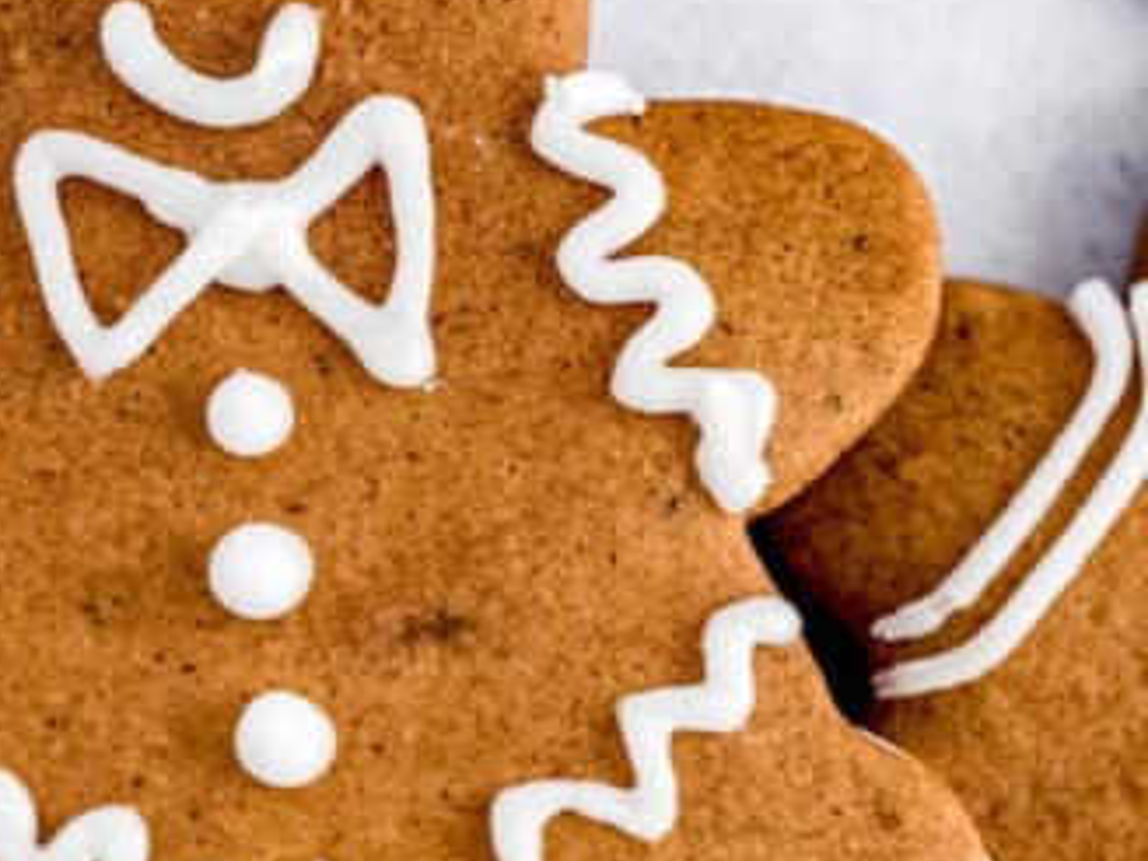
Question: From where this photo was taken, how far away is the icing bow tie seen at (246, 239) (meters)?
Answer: ~0.248 meters

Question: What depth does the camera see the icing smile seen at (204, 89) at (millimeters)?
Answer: ~250 millimeters

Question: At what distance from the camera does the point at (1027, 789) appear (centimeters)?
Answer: ~25.5 centimeters

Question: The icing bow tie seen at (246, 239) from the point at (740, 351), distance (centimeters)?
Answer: ~3.0 centimeters

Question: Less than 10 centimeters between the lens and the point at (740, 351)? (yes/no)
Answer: no

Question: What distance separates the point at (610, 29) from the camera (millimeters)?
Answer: ~272 millimeters

